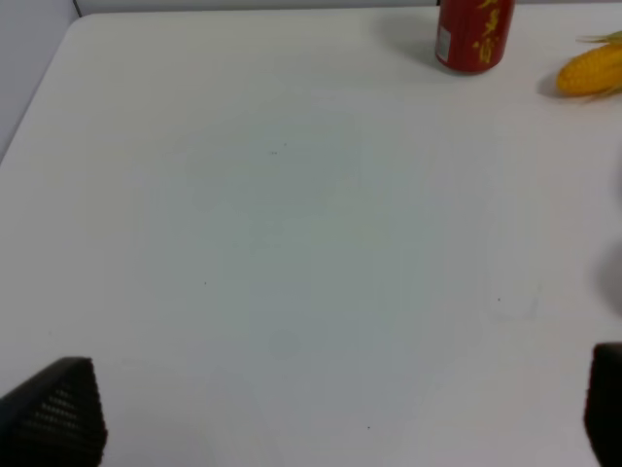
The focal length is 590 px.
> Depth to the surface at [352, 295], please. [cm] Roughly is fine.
36
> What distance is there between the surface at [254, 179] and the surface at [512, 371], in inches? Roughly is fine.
8
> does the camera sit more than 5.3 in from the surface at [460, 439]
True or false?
True
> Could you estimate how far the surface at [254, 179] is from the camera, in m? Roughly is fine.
0.43
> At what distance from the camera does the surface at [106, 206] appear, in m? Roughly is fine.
0.42
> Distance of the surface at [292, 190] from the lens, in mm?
422
